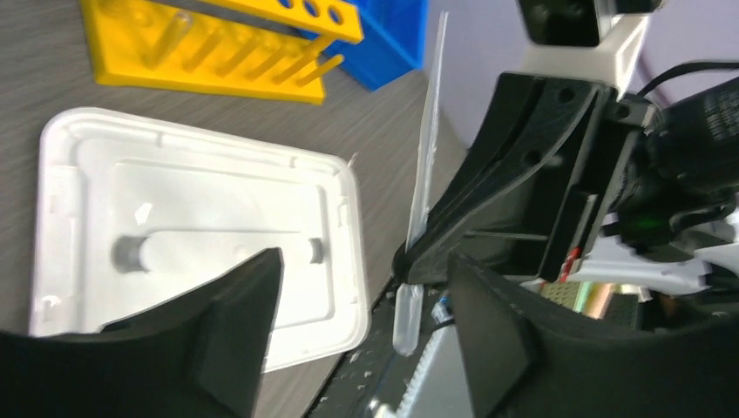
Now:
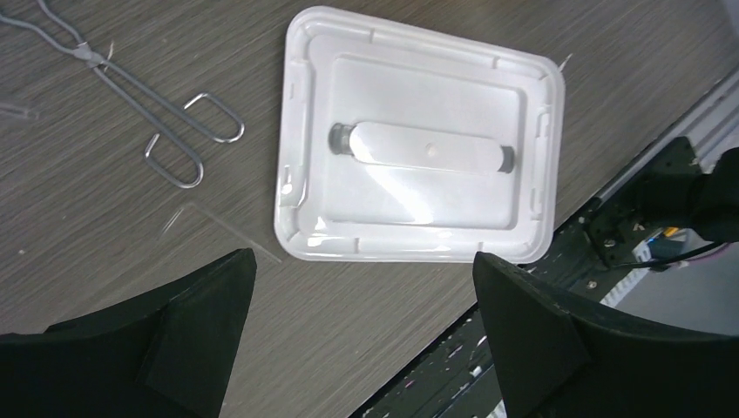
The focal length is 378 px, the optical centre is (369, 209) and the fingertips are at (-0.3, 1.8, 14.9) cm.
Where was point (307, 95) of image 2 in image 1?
[77, 207]
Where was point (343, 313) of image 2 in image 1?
out of view
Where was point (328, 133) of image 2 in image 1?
[111, 249]
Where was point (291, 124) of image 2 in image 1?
[53, 245]
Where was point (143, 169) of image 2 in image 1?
out of view
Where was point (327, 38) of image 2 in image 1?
[102, 142]
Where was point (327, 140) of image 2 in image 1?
[109, 258]
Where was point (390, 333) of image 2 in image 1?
out of view
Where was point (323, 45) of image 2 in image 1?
[98, 150]
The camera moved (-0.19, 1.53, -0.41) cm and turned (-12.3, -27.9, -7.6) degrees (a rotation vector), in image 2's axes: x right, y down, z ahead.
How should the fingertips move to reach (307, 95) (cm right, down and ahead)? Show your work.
Match in image 1: (77, 207)
Lens distortion: small
With the camera's turn undone = (77, 207) rotated by (12.3, 27.9, 7.6) degrees = (307, 111)
Parallax in y = 111 - 95 = 16 px
Pixels from centre = 111 - 209 = -98 px
Depth = (focal length * move down - pixels from centre * move ahead) / parallax = (378 * 1.53 - (-98) * (-0.41)) / 16 = (578.34 - 40.18) / 16 = 538.16 / 16 = 33.6 cm
Right of the camera = (x - centre x) * depth / focal length = (307 - 369) * 33.6 / 378 = -5.5 cm
Down from the camera = (y - centre y) * depth / focal length = (95 - 209) * 33.6 / 378 = -10.1 cm
Offset = (right, down, depth) - fingertips = (-5.5, -10.1, 33.6) - (-0.3, 1.8, 14.9) = (-5.2, -11.9, 18.7) cm
Would closing now pinch that exact spot? no
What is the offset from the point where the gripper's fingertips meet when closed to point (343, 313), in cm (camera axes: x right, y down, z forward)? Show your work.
Match in image 1: out of view, so can't triangulate
Depth by eye: about 35.7 cm
Right of the camera = (x - centre x) * depth / focal length = (343 - 369) * 35.7 / 378 = -2.5 cm
Down from the camera = (y - centre y) * depth / focal length = (313 - 209) * 35.7 / 378 = 9.8 cm
Offset = (right, down, depth) - fingertips = (-2.5, 9.8, 35.7) - (-0.3, 1.8, 14.9) = (-2.2, 8.0, 20.8) cm
Would closing now pinch that exact spot? no
